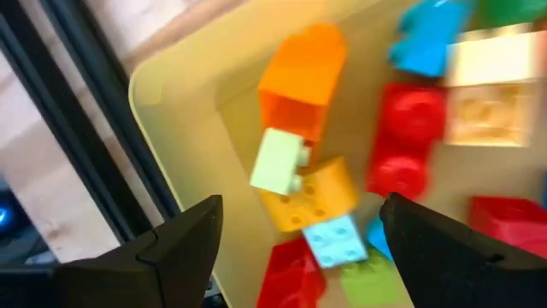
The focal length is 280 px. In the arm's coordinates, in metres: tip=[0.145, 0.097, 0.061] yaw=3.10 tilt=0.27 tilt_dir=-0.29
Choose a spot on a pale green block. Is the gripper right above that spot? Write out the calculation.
Pale green block: pixel (284, 153)
Where the gripper would land: (320, 158)
Offset right in the image: about -0.016 m
Offset up in the image: about 0.010 m
Image right, in the arm's axes = (cos(yaw), sin(yaw)) = (cos(3.10), sin(3.10)) = (-0.999, 0.042)
Image up, in the arm's axes = (-sin(yaw), cos(yaw)) = (-0.042, -0.999)
Move = offset right * image right + offset up * image up = -0.016 * (-0.999, 0.042) + 0.010 * (-0.042, -0.999) = (0.016, -0.011) m
Goal = tip + move = (0.145, 0.097) + (0.016, -0.011) = (0.161, 0.086) m
Length of the move = sqrt(0.016^2 + (-0.011)^2) = 0.019 m
Lined up (within 0.02 m)? 0.019 < 0.02, so yes
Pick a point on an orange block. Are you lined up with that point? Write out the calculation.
Orange block: pixel (297, 86)
Where the gripper would land: (320, 158)
Offset right in the image: about -0.009 m
Offset up in the image: about 0.044 m
Image right, in the arm's axes = (cos(yaw), sin(yaw)) = (cos(3.10), sin(3.10)) = (-0.999, 0.042)
Image up, in the arm's axes = (-sin(yaw), cos(yaw)) = (-0.042, -0.999)
Move = offset right * image right + offset up * image up = -0.009 * (-0.999, 0.042) + 0.044 * (-0.042, -0.999) = (0.007, -0.044) m
Goal = tip + move = (0.145, 0.097) + (0.007, -0.044) = (0.152, 0.053) m
Length of the move = sqrt(0.007^2 + (-0.044)^2) = 0.045 m
Lined up (within 0.02 m)? 0.045 >= 0.02, so no
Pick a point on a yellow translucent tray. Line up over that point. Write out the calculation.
Yellow translucent tray: pixel (192, 91)
Where the gripper would land: (320, 158)
Offset right in the image: about -0.095 m
Offset up in the image: about 0.039 m
Image right, in the arm's axes = (cos(yaw), sin(yaw)) = (cos(3.10), sin(3.10)) = (-0.999, 0.042)
Image up, in the arm's axes = (-sin(yaw), cos(yaw)) = (-0.042, -0.999)
Move = offset right * image right + offset up * image up = -0.095 * (-0.999, 0.042) + 0.039 * (-0.042, -0.999) = (0.093, -0.043) m
Goal = tip + move = (0.145, 0.097) + (0.093, -0.043) = (0.238, 0.054) m
Length of the move = sqrt(0.093^2 + (-0.043)^2) = 0.102 m
Lined up to begin with (within 0.02 m)? 0.102 >= 0.02, so no
